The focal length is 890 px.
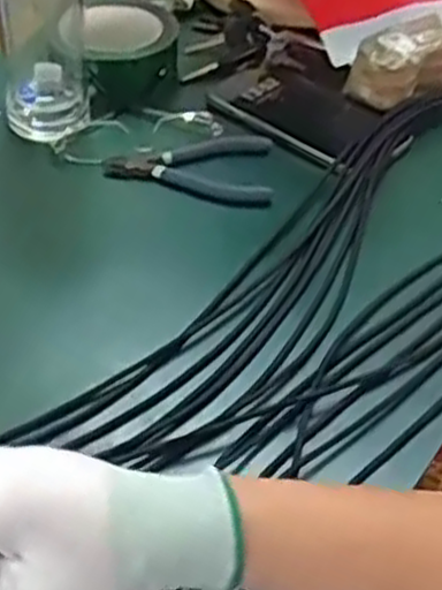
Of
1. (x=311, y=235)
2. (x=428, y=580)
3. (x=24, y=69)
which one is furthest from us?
(x=24, y=69)

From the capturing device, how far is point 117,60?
72.6 cm

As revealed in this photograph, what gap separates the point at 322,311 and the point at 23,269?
235 mm

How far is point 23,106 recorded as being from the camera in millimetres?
709

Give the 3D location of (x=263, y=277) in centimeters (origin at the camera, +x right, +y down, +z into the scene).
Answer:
(2.8, -1.1, 60.9)

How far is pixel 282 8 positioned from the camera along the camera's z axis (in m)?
0.832

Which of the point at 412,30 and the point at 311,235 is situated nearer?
the point at 311,235

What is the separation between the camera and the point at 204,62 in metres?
0.796

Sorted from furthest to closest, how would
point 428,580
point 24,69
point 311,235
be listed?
1. point 24,69
2. point 311,235
3. point 428,580

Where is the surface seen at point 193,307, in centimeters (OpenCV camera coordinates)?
(-2.1, 1.0, 66.7)

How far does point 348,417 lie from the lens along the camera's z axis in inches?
20.63

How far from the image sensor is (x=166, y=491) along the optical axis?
1.209ft

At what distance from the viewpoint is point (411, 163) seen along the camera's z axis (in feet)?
2.326

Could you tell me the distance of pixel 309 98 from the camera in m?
0.776

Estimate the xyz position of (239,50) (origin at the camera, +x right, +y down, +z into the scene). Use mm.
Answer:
(15, -206, 801)

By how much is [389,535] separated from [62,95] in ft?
1.582

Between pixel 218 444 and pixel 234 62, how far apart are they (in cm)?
40.6

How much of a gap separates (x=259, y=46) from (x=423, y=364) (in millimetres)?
362

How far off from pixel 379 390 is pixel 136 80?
33.7cm

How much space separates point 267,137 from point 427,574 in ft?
1.373

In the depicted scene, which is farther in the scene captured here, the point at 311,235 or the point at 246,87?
the point at 246,87

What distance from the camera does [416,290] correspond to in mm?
607

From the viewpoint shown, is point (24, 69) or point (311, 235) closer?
point (311, 235)
